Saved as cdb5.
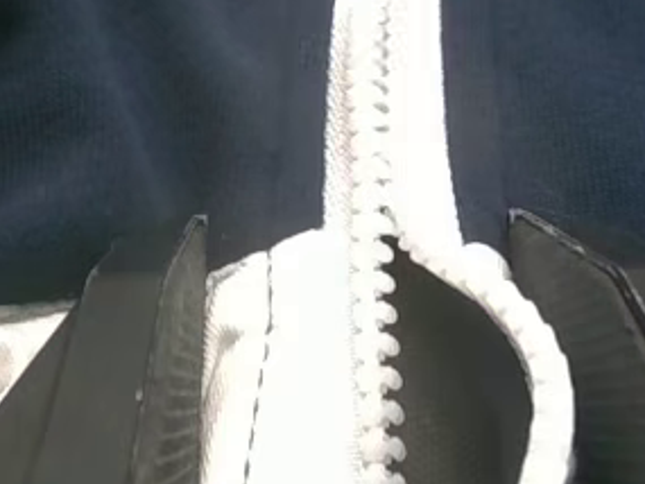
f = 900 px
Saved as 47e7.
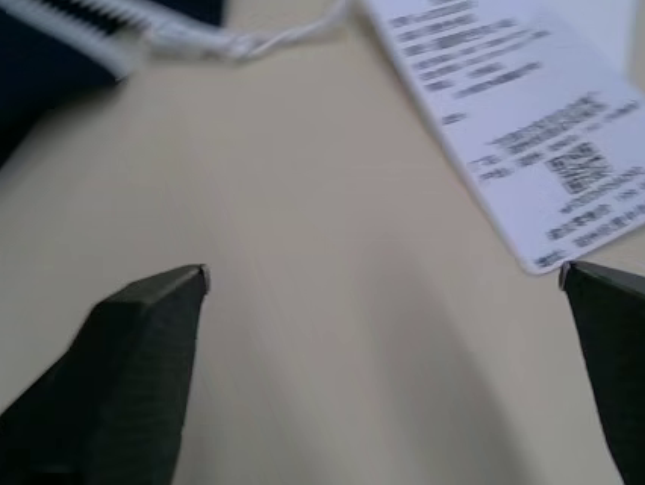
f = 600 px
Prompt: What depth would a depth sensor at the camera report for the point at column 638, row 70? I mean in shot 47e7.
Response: approx. 20.0cm

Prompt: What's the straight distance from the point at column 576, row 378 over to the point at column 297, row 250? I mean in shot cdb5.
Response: approx. 3.3cm

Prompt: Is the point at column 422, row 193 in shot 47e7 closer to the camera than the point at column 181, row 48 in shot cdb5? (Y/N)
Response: N

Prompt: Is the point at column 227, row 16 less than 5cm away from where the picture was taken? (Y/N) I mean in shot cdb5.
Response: N

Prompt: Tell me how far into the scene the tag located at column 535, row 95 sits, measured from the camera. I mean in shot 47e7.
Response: approx. 19.6cm

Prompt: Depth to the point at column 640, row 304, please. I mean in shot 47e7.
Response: approx. 7.7cm

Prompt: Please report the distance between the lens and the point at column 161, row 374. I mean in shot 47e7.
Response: approx. 7.8cm

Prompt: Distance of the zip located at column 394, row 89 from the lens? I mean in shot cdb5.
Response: approx. 11.0cm

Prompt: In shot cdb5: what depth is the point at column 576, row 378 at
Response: approx. 8.1cm

